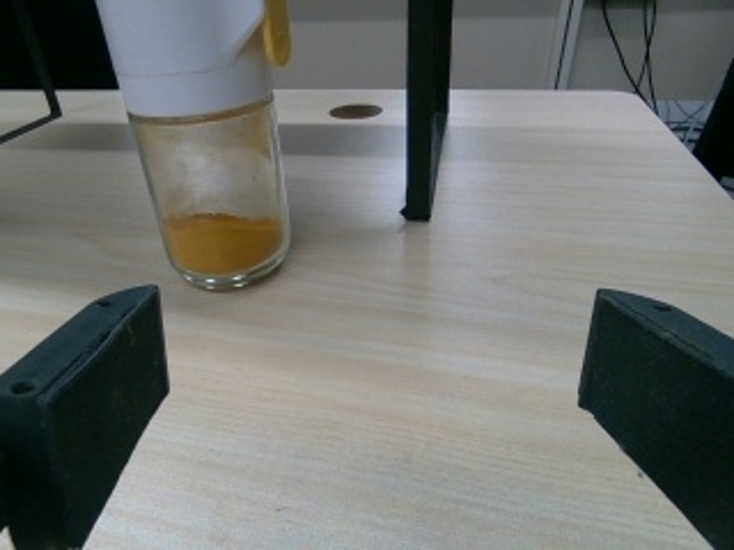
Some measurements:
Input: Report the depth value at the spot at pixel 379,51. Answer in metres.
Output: Estimated at 1.516 m.
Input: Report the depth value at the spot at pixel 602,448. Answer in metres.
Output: Estimated at 0.176 m.
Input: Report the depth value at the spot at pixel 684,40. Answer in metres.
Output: Estimated at 1.441 m.
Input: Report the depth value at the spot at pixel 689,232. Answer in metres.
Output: Estimated at 0.299 m.
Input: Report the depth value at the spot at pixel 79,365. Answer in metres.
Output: Estimated at 0.064 m.
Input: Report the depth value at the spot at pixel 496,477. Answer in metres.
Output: Estimated at 0.165 m.
